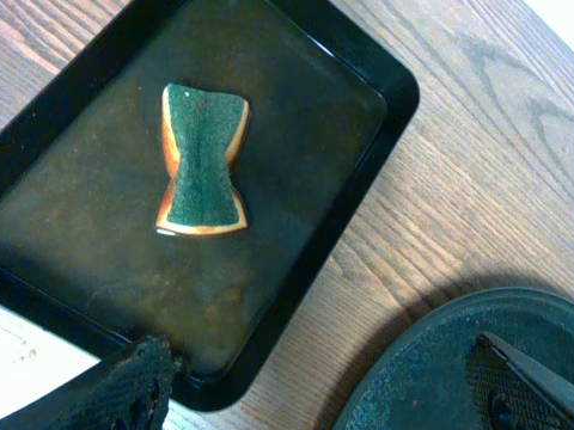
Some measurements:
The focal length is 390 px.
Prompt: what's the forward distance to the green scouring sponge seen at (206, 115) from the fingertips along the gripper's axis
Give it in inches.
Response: about 6.9 in

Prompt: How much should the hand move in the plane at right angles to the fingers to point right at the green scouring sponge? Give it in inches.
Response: 2.8 in left and 0.9 in up

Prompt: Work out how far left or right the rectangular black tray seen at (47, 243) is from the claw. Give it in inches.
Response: 6.5 in left

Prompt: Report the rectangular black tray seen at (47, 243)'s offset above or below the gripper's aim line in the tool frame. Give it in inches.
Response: 1.8 in down

